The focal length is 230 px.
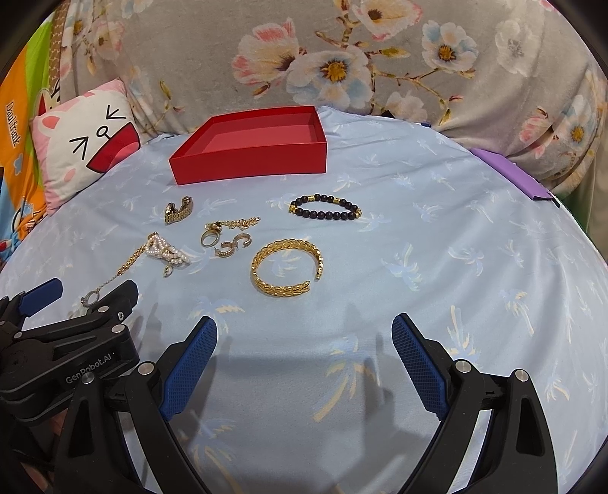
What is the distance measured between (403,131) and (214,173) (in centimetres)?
41.1

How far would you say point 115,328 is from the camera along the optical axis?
77mm

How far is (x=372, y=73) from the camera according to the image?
1.478 ft

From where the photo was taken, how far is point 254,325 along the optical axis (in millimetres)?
153

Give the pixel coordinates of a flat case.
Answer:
[513,173]

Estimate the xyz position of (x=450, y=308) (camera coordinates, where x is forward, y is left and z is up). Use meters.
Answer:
(0.155, -0.113, -0.041)

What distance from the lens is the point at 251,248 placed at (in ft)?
0.69

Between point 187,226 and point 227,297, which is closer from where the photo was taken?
point 227,297

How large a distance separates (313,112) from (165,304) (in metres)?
0.47

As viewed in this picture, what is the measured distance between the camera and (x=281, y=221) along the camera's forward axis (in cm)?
24.3

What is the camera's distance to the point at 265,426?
0.10 metres

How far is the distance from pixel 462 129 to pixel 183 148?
2.265 feet

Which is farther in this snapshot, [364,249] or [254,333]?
[364,249]

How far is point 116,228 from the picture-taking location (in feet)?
0.81

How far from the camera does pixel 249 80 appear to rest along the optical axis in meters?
0.48

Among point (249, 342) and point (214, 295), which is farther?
point (214, 295)

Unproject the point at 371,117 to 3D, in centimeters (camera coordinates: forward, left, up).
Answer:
(51.8, -16.9, 35.6)

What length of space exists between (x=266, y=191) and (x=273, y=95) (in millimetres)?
418
